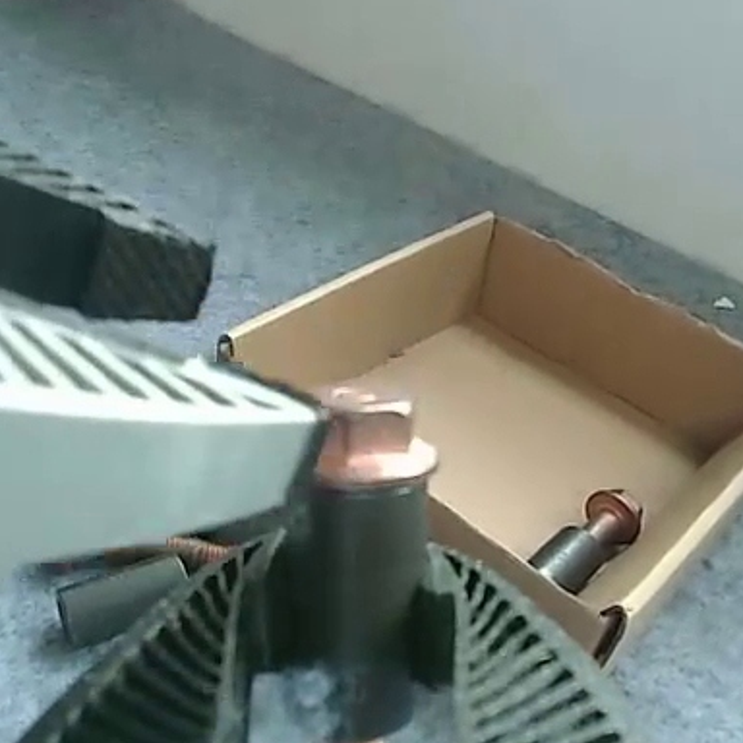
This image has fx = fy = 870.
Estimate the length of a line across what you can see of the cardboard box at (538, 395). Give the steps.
True size ≈ 15.4 cm
Opposite edges: (363, 267), (721, 529)
Apparent size = sqrt((721 - 363)^2 + (529 - 267)^2) = 444 px
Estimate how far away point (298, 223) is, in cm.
45.2
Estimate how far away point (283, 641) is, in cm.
11.3
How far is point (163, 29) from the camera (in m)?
0.64
